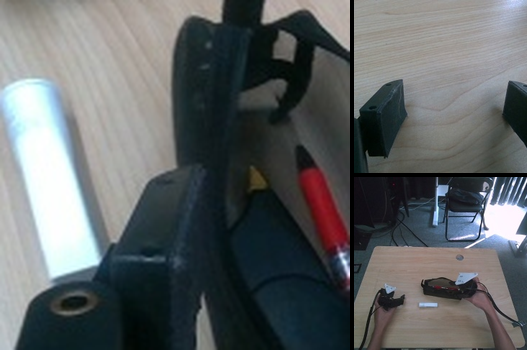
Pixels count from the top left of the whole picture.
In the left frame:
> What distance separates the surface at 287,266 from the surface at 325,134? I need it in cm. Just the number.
7.9
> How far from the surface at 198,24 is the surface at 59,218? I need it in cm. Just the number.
8.9
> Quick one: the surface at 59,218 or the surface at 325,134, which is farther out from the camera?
surface at 325,134
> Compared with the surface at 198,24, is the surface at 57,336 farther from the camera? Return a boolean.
false
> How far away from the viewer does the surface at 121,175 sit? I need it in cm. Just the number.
24.9
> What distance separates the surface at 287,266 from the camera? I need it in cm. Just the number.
21.5
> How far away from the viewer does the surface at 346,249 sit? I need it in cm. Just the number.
21.9
